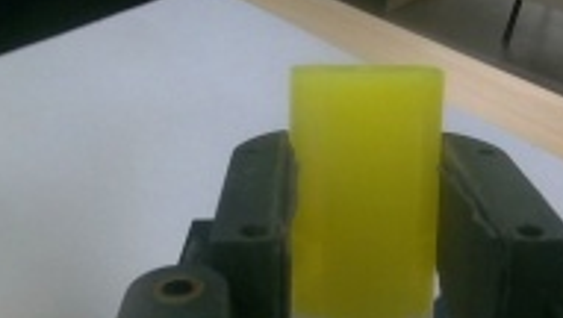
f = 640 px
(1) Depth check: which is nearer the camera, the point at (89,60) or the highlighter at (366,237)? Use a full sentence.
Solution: Weighing the point at (89,60) against the highlighter at (366,237) for camera distance, the nearer is the highlighter at (366,237).
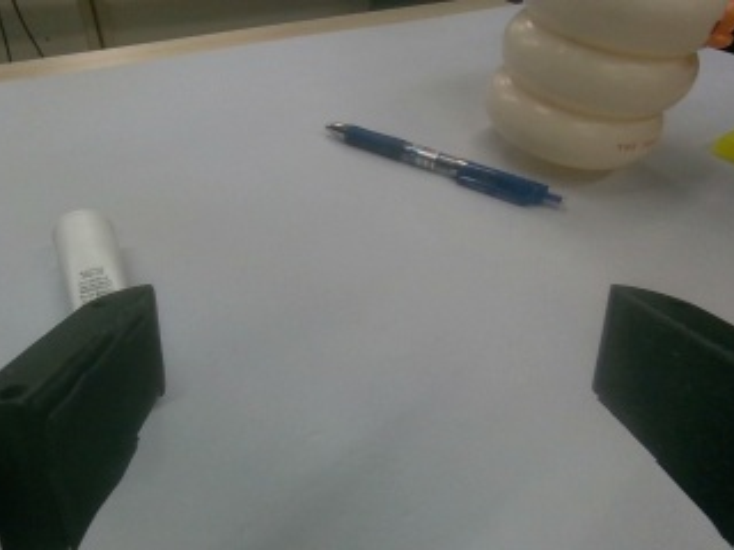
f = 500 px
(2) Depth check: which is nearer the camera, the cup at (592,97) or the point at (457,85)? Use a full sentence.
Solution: Weighing the cup at (592,97) against the point at (457,85) for camera distance, the nearer is the cup at (592,97).
